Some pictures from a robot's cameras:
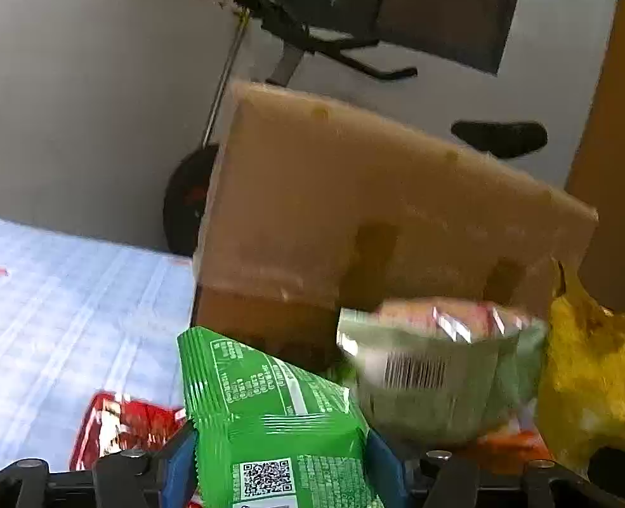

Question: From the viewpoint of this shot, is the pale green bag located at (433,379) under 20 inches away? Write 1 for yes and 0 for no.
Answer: 1

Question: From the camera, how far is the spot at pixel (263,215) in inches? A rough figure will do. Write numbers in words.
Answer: twelve inches

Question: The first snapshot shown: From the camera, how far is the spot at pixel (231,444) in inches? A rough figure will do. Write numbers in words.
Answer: five inches

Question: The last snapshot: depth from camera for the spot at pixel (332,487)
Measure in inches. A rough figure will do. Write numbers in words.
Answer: four inches

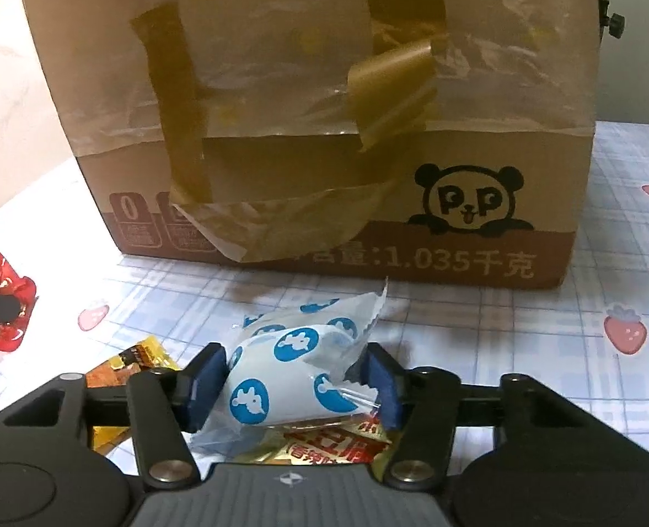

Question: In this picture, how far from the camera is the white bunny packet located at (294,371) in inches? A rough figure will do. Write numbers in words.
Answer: five inches

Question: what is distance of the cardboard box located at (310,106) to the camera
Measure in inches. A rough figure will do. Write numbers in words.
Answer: six inches

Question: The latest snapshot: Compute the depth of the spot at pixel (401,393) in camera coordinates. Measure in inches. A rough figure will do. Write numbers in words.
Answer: four inches

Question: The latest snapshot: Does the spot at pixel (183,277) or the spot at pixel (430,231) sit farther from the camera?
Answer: the spot at pixel (183,277)

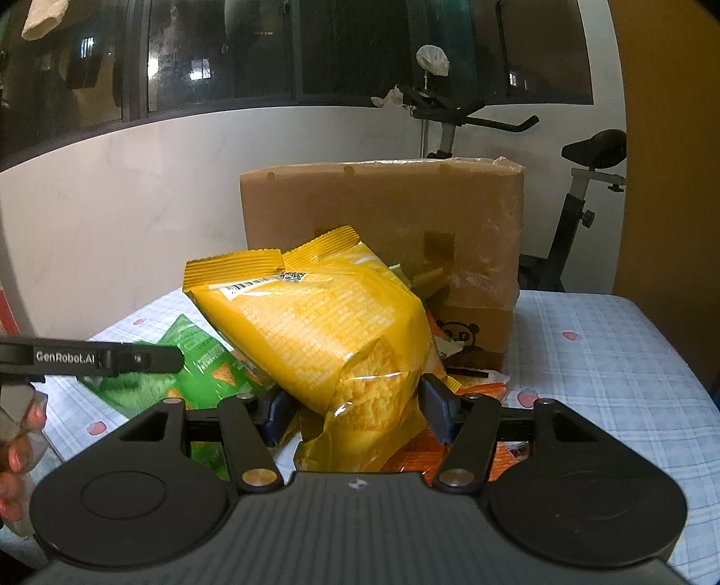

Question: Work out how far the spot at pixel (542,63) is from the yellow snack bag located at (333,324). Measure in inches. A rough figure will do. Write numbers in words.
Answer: sixty-two inches

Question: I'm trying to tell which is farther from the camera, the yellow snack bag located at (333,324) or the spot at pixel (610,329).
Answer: the spot at pixel (610,329)

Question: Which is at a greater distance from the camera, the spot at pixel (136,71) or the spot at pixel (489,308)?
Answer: the spot at pixel (136,71)

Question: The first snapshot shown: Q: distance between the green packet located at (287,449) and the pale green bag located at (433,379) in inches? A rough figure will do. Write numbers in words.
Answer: five inches

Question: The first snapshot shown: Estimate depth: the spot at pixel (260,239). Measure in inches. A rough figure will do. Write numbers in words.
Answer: twelve inches

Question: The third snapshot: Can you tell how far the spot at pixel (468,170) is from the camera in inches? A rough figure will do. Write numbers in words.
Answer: ten inches

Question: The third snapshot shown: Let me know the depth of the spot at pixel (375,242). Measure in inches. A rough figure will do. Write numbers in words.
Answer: twelve inches

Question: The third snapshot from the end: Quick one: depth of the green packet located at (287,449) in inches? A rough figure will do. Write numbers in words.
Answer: five inches

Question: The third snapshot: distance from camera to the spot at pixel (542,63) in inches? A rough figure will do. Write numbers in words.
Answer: forty inches

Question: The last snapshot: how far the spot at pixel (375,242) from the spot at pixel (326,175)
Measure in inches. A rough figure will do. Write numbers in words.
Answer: three inches

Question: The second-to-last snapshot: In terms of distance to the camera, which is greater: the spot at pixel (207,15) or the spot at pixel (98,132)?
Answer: the spot at pixel (98,132)

